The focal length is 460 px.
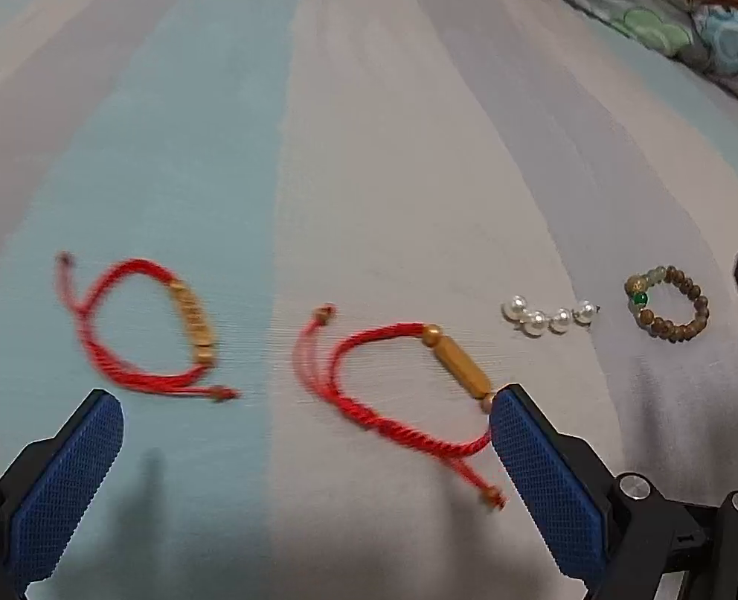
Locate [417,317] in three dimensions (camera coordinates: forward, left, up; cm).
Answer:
(19.9, -2.1, -0.8)

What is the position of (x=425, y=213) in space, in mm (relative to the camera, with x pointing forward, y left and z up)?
(239, -31, 46)

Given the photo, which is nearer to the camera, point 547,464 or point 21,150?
point 547,464

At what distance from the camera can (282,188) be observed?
239 millimetres

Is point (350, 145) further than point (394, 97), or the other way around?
point (394, 97)

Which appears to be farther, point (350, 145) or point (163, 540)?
point (350, 145)

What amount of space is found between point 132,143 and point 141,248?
10.1 cm

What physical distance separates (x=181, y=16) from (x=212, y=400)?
44.0cm

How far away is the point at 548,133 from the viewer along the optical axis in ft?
1.037

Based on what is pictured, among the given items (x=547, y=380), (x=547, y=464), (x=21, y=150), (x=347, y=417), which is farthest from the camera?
(x=21, y=150)

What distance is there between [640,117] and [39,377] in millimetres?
515

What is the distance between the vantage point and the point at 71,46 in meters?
0.349

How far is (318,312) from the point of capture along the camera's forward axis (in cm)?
18.7

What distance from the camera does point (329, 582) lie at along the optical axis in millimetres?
135

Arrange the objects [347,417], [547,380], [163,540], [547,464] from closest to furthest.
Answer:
[547,464]
[163,540]
[347,417]
[547,380]

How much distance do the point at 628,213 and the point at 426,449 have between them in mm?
218

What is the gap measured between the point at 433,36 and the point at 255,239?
1.112ft

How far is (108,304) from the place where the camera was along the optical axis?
179 mm

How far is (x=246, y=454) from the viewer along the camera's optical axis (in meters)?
0.155

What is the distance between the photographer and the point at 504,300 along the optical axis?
0.694 ft

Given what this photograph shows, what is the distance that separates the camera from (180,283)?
187 mm

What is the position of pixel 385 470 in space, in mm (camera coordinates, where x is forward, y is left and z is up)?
(159, -7, -62)

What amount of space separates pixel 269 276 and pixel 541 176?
0.189 metres
